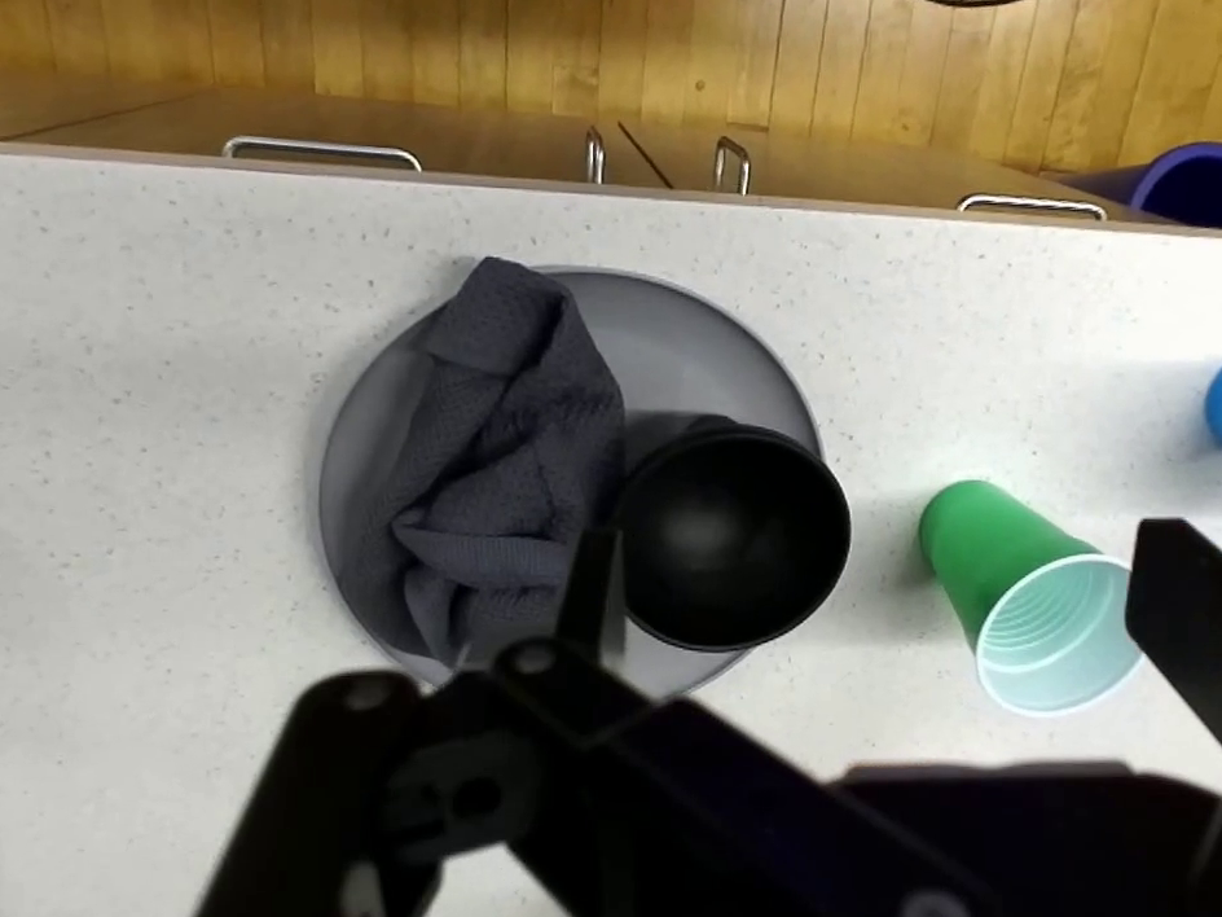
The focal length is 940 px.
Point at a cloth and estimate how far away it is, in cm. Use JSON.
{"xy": [504, 481], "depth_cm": 44.4}
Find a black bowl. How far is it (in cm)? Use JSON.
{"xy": [734, 522], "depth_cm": 49.8}
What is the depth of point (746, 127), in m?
1.285
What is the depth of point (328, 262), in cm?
43.9
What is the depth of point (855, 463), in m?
0.527
